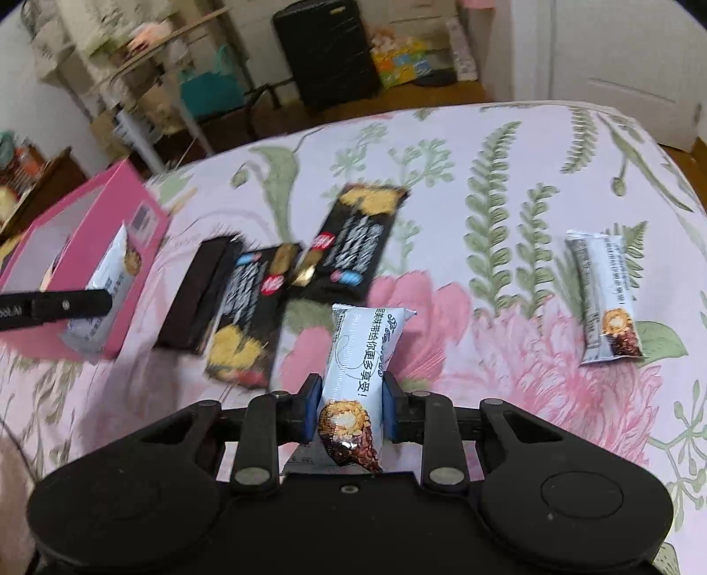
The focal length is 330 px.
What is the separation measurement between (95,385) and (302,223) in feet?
0.904

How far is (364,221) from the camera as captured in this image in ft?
0.830

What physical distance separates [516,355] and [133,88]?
1.700 m

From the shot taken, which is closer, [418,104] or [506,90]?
[506,90]

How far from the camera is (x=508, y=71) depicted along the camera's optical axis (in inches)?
33.68

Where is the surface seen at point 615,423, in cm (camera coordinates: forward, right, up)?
(13.5, 15.4, -6.8)

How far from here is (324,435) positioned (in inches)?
4.51

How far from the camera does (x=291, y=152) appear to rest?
14.64 inches

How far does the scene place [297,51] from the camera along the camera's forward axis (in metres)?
1.076

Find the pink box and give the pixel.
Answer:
(145, 247)

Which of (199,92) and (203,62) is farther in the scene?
(203,62)

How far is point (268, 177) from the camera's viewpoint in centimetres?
35.0

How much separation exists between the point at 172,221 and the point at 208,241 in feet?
0.392

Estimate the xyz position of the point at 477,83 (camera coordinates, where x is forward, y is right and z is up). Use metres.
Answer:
(1.216, 0.611, 1.051)

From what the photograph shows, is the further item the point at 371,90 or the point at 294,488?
the point at 371,90

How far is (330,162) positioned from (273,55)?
1.395 m

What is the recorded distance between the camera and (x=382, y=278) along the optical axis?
23.8cm

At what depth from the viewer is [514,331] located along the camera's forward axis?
18.9cm
